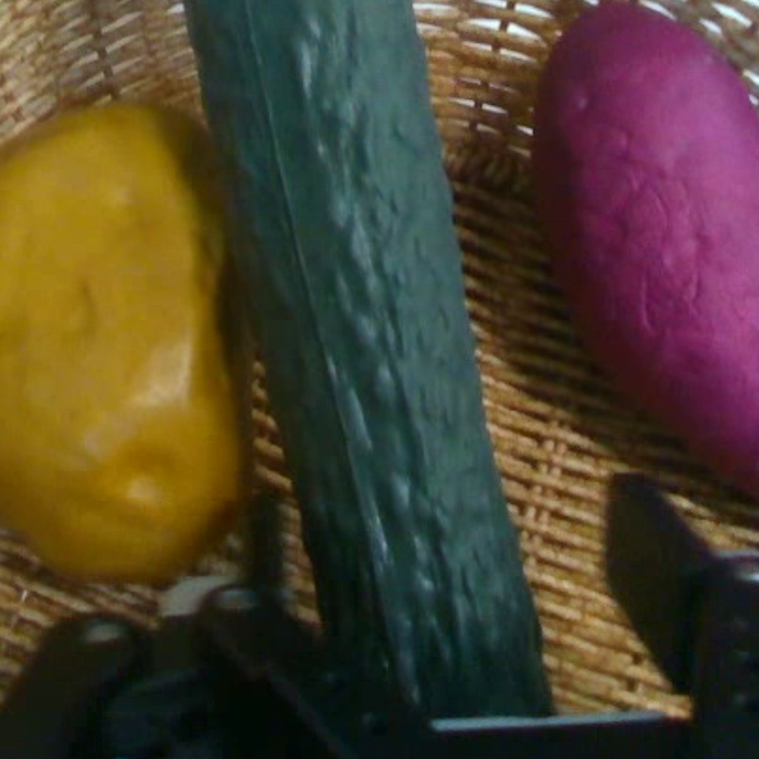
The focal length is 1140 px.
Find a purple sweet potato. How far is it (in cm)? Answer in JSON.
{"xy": [688, 255], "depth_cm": 20.8}
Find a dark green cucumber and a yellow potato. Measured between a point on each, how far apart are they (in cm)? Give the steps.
Dark green cucumber: pixel (362, 311), depth ≈ 17.6 cm
Yellow potato: pixel (87, 339), depth ≈ 19.4 cm
Difference in the image plane ≈ 4.5 cm
Depth difference = 19.4 - 17.6 = 1.8 cm
Distance = √(difference in the image plane² + depth difference²) = √(4.5² + 1.8²) = 4.8 cm
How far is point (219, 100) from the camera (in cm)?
18.8
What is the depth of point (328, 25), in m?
0.176
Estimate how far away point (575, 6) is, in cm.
24.3
